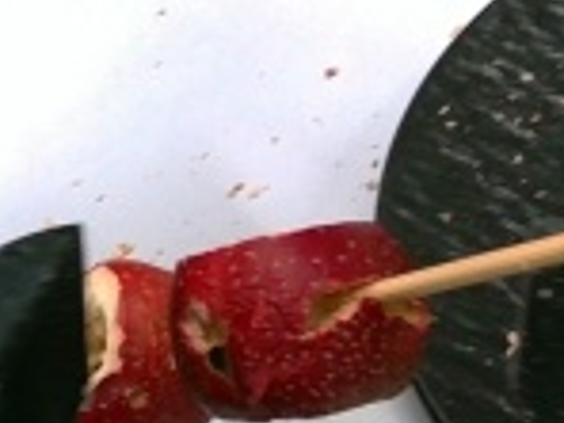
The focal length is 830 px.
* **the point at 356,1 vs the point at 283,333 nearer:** point at 283,333
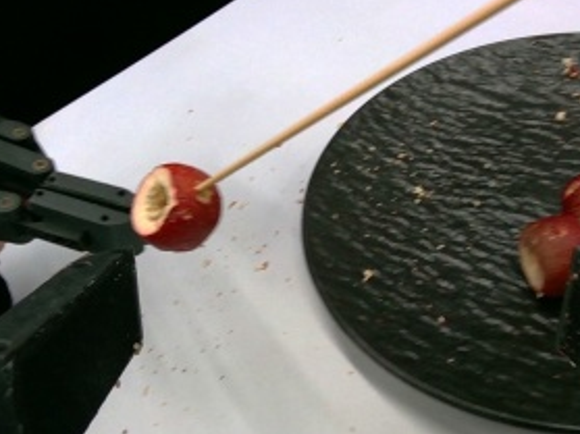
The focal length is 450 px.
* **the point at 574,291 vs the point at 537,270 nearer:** point at 574,291
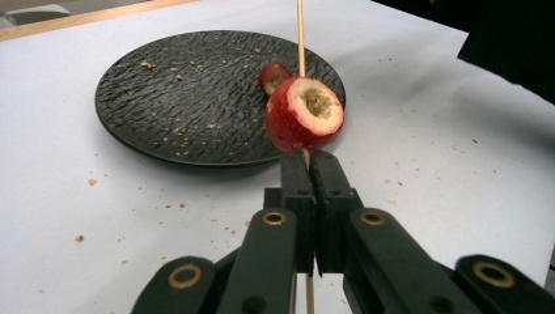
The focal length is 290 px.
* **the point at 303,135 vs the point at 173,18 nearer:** point at 303,135
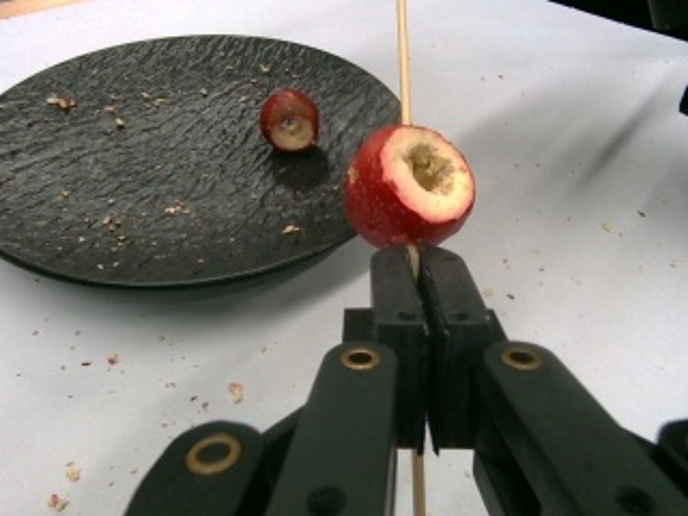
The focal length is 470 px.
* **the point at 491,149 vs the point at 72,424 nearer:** point at 72,424
